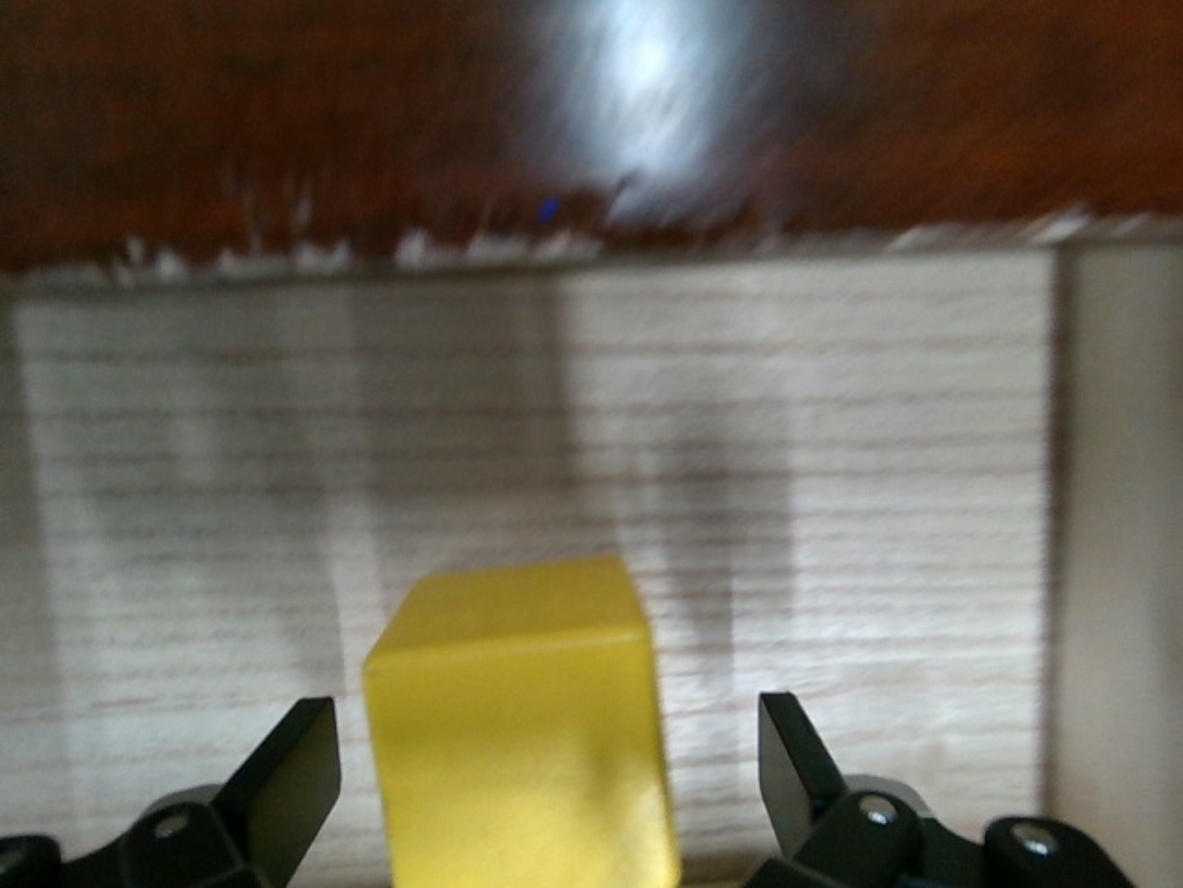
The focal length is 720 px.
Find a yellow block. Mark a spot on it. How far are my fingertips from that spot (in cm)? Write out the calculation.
Where the fingertips would meet: pixel (549, 707), depth ≈ 16.4 cm
Yellow block: pixel (511, 683), depth ≈ 11.0 cm
Ahead = object depth - fingertip depth = 11.0 - 16.4 = -5.4 cm
Right of the fingertips ≈ -0.2 cm
Down from the fingertips ≈ -2.3 cm
Straight-line distance = √(ahead² + right² + down²) = √((-5.4)² + (-0.2)² + (-2.3)²) = 5.9 cm
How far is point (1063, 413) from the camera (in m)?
0.168
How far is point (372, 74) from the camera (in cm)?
7.2
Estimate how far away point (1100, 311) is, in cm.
15.7
